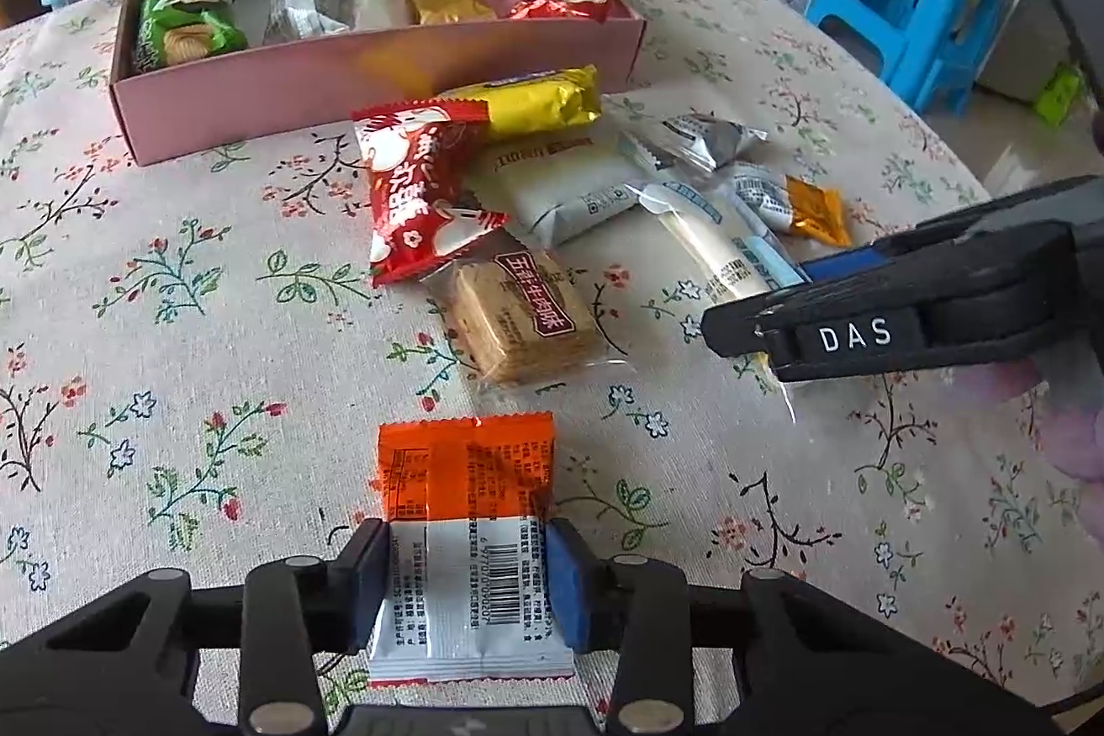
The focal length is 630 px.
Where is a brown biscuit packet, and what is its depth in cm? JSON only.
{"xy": [528, 328], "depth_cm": 18.6}
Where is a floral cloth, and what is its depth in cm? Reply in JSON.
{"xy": [75, 369], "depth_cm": 18.7}
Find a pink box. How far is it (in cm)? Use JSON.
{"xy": [271, 88], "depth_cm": 23.3}
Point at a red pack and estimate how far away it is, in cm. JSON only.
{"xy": [416, 145], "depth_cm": 20.8}
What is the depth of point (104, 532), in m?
0.160
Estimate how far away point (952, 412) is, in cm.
21.0
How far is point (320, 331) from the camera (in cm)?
20.2
